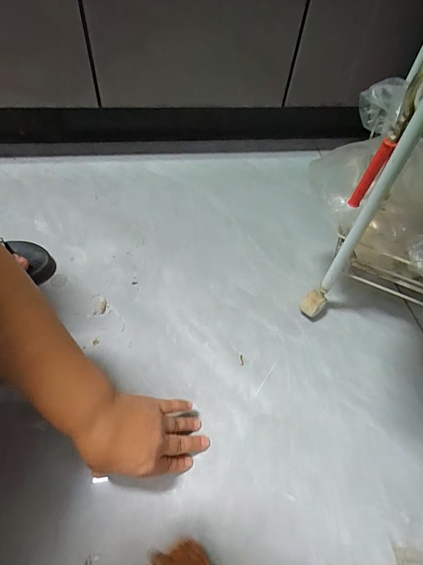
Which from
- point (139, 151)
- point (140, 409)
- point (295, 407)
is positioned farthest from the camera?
point (139, 151)

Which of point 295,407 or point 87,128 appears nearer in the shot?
point 295,407

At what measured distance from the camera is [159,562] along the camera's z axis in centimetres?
31.0

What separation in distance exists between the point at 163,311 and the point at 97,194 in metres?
0.310

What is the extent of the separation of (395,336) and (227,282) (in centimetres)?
28.1

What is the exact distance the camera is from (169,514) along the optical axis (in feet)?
1.228

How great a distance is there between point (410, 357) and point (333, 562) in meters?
0.299

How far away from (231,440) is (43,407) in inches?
9.32

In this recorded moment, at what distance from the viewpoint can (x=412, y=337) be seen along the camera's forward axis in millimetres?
531

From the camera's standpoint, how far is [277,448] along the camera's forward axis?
0.424m

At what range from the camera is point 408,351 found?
519 millimetres

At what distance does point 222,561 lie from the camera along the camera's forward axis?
35.4cm

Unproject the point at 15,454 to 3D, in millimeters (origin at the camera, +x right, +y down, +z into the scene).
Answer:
(-239, 209, 406)

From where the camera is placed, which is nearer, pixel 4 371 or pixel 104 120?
pixel 4 371

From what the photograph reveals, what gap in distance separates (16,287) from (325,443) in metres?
0.400

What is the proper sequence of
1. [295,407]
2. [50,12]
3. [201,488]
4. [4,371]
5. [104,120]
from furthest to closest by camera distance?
[104,120] > [50,12] > [295,407] > [201,488] > [4,371]

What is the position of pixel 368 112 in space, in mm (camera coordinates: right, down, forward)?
(259, -280, 551)

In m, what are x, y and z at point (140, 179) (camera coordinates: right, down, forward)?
(-0.150, -0.216, 0.702)

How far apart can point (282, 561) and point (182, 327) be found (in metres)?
0.302

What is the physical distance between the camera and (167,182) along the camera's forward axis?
70.3cm

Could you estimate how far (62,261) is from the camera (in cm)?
58.1

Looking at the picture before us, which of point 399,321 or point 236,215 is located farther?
point 236,215

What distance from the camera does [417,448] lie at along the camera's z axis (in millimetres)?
438
